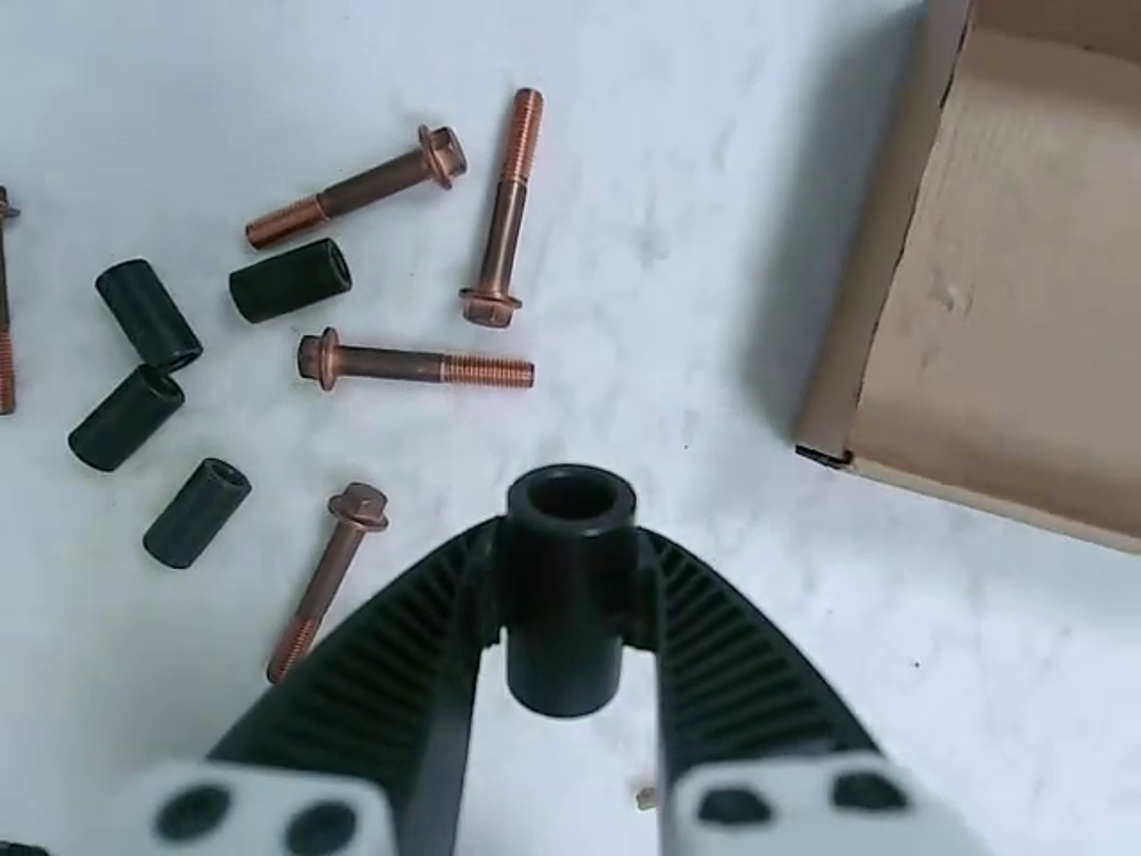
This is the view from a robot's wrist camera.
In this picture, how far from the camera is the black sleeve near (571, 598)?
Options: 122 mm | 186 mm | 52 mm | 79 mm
122 mm
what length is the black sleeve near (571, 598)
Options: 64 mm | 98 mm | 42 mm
42 mm
